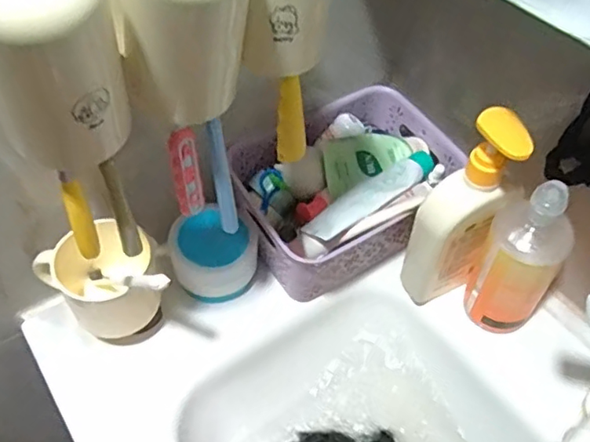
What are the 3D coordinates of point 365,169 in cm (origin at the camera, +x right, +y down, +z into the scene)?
(7.7, -5.6, 61.7)

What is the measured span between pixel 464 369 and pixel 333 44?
0.38 metres

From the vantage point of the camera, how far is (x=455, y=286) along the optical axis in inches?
23.95

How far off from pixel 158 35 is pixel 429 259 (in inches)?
14.22

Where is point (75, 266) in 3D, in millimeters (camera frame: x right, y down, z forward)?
(-211, 43, 544)

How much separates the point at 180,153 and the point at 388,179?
0.28 metres

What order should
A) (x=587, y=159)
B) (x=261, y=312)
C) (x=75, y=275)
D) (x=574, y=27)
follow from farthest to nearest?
1. (x=261, y=312)
2. (x=75, y=275)
3. (x=587, y=159)
4. (x=574, y=27)

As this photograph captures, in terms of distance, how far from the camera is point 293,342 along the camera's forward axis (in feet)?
2.03

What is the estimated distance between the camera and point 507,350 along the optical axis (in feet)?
1.97

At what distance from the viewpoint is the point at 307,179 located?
602 mm

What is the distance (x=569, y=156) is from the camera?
0.50m

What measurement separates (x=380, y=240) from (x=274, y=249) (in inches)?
4.41

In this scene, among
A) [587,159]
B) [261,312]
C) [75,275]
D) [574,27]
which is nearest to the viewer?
[574,27]

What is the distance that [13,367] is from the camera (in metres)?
0.62

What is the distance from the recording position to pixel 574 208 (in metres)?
0.58

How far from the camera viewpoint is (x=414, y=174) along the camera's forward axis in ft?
1.94

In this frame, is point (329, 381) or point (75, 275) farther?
point (329, 381)

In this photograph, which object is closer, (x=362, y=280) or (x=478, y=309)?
(x=478, y=309)

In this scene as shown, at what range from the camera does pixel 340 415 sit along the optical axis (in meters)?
0.62

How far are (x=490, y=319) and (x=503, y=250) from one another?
9.2 cm

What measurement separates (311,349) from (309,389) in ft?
0.15

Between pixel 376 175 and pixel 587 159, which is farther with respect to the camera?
pixel 376 175

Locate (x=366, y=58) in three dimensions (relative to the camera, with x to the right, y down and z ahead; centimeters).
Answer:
(8.0, -18.1, 63.1)
